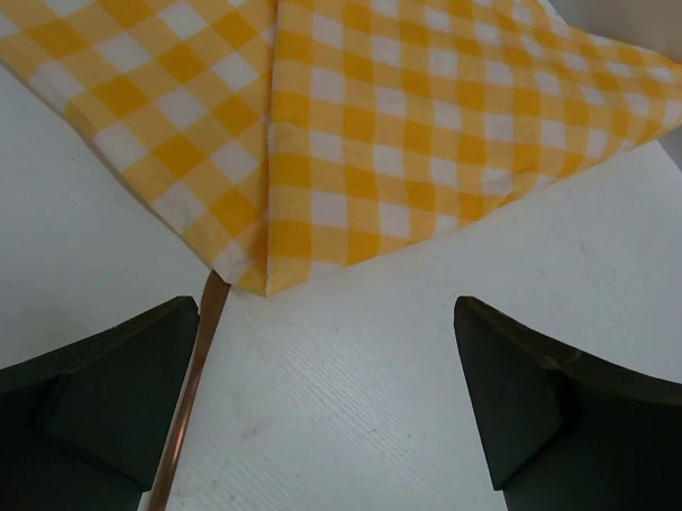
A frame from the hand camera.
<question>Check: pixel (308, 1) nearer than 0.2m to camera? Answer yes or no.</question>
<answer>No.</answer>
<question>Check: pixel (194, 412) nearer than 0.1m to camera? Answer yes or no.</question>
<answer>No.</answer>
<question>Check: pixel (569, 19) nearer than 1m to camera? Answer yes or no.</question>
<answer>Yes.</answer>
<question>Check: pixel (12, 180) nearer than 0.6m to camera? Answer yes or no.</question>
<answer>Yes.</answer>
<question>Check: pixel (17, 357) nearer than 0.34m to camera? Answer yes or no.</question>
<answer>Yes.</answer>
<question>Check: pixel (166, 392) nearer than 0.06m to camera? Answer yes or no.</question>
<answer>No.</answer>
